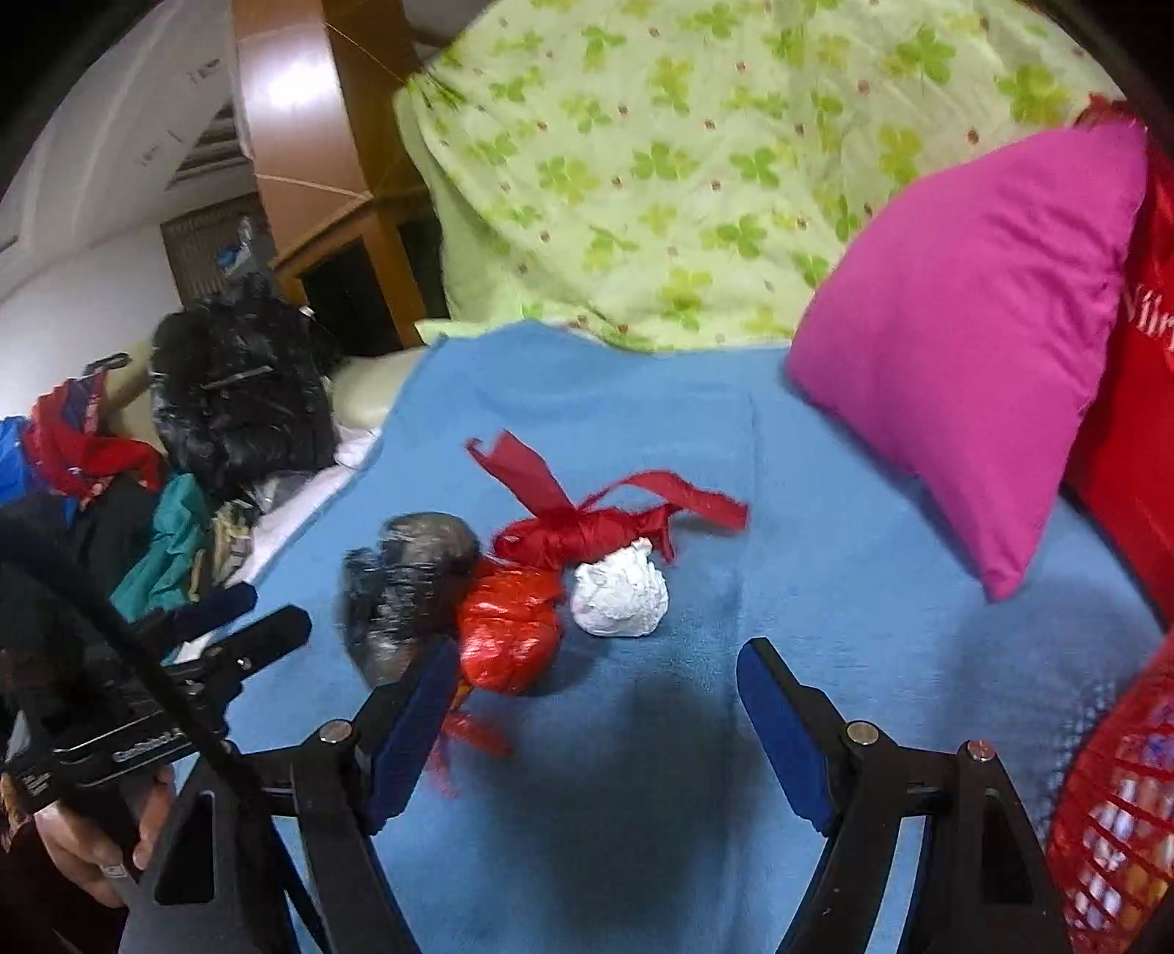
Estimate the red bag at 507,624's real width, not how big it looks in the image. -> 56 mm.
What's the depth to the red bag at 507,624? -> 235 mm.
